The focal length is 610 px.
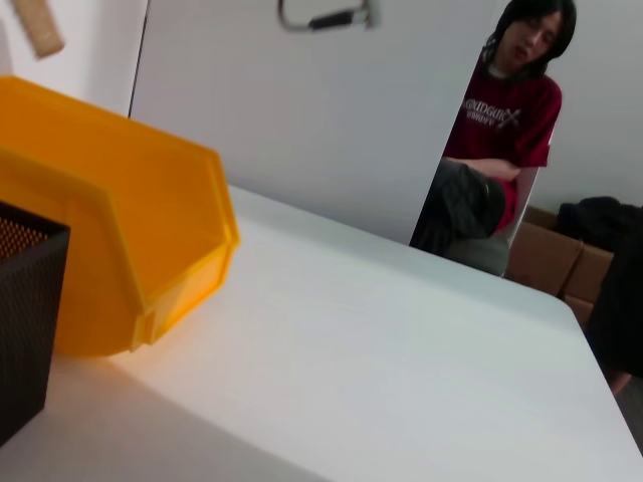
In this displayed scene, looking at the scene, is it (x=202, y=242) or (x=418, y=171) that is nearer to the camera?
(x=202, y=242)

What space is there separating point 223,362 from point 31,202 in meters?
0.164

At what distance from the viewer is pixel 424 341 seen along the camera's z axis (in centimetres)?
54.1

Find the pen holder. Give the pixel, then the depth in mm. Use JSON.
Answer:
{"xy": [25, 322], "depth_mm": 288}

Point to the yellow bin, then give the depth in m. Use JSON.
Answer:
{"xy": [121, 230], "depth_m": 0.334}

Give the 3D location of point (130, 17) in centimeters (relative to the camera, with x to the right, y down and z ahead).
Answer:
(-22.4, -27.6, 75.1)

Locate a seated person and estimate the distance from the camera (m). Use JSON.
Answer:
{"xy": [497, 151], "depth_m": 2.218}

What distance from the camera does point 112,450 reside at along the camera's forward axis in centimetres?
32.7

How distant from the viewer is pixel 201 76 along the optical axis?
79.2cm

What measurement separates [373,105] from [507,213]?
158.9cm

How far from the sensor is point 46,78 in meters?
0.636

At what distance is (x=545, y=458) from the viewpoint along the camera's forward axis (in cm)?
43.3

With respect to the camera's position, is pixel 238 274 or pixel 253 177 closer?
pixel 238 274

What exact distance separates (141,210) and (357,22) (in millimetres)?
404

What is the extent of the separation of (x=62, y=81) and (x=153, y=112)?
16.3 centimetres

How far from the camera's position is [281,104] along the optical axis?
0.785 m

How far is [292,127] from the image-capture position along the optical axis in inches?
31.18

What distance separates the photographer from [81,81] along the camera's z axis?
701mm

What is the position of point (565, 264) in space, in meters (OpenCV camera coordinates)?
(1.024, 0.084, 2.527)

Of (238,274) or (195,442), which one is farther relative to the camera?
(238,274)

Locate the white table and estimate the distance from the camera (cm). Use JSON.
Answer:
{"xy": [402, 371], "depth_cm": 48.5}
